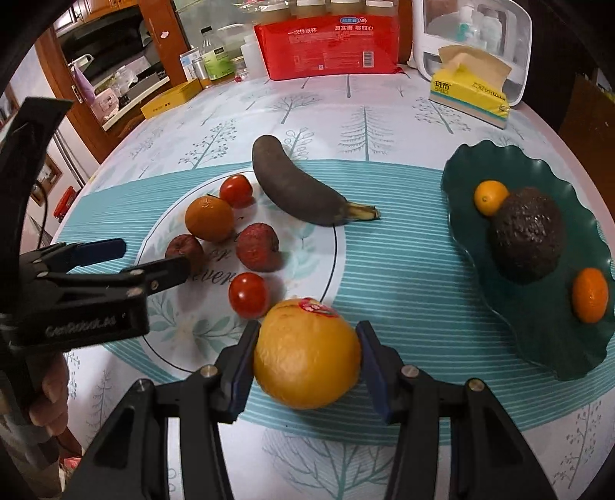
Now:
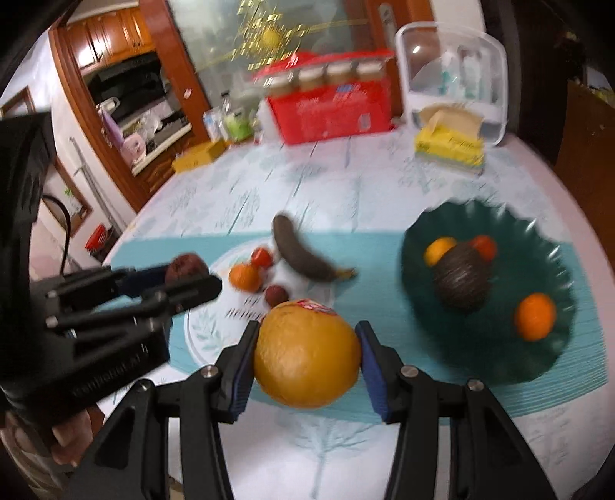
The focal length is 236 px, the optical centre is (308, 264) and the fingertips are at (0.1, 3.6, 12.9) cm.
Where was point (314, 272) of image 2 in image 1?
[314, 211]
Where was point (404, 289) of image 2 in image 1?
[453, 239]
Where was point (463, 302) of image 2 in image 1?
[537, 266]
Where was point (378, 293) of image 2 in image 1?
[410, 244]
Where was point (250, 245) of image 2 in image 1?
[221, 178]
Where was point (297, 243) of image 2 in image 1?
[289, 167]
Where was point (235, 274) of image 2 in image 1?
[195, 211]
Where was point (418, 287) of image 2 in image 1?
[466, 239]
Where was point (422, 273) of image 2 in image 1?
[466, 221]
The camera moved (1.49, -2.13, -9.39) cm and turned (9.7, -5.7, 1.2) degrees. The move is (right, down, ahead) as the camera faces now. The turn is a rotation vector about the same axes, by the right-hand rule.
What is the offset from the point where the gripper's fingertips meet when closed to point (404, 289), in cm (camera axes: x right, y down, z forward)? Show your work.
In image 1: (453, 239)
Lens distortion: too large to triangulate
Depth ≈ 21.3 cm
Right of the camera ≈ 9.2 cm
Down from the camera ≈ 2.4 cm
From the fingertips = (right, down, depth) − fingertips = (9.2, 2.4, 21.3) − (0.1, 3.6, 12.9) = (9.1, -1.2, 8.4) cm
Between the fingers? no
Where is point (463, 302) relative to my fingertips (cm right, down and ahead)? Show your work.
In image 1: (537, 266)
Lens distortion: too large to triangulate
Depth ≈ 17.1 cm
Right of the camera ≈ 13.5 cm
Down from the camera ≈ 3.3 cm
From the fingertips = (right, down, depth) − fingertips = (13.5, 3.3, 17.1) − (0.1, 3.6, 12.9) = (13.4, -0.3, 4.2) cm
Between the fingers? no
